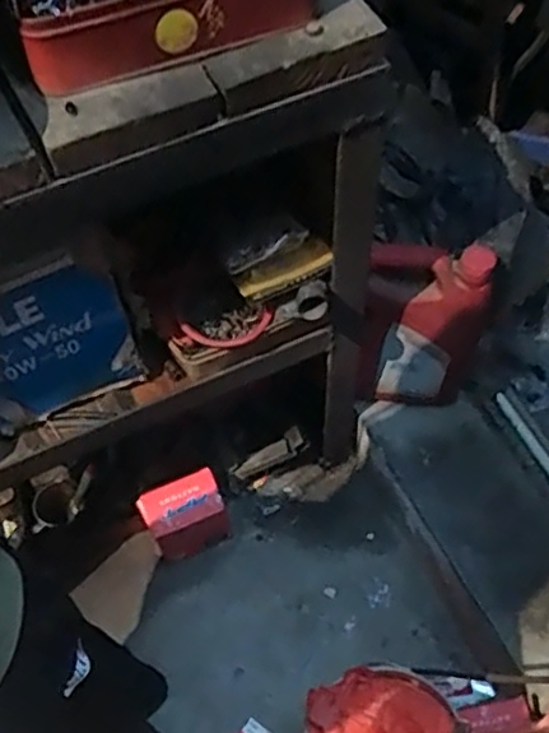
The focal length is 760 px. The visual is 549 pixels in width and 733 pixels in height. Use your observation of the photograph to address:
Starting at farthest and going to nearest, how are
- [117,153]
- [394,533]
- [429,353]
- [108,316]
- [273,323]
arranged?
1. [394,533]
2. [429,353]
3. [273,323]
4. [108,316]
5. [117,153]

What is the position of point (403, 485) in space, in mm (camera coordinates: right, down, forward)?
(215, 199, 1243)

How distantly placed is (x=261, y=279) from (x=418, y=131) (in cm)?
47.0

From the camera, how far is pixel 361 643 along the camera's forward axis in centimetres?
124.9

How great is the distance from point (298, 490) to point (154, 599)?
32.5 centimetres

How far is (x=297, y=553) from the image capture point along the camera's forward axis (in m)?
1.326

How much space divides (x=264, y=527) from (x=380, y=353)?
397 millimetres

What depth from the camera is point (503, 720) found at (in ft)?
3.414

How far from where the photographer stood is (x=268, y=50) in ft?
2.191

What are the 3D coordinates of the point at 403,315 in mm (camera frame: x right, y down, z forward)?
(188, -71, 1120)

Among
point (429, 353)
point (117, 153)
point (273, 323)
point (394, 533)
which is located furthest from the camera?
point (394, 533)

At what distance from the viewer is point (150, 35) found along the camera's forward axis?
0.648 metres

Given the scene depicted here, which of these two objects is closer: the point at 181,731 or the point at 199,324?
the point at 199,324

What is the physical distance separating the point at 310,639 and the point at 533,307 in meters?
0.703

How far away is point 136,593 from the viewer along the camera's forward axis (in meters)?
1.337

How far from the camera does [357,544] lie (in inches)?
52.66

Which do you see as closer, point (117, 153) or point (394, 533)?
point (117, 153)

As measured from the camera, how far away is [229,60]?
66.1 centimetres

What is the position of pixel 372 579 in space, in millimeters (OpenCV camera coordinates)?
(170, 369, 1274)

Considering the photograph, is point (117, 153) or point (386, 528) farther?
point (386, 528)

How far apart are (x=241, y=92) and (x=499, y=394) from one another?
2.742 ft

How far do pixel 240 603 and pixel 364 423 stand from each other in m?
0.382

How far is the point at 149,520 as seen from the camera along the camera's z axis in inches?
47.95
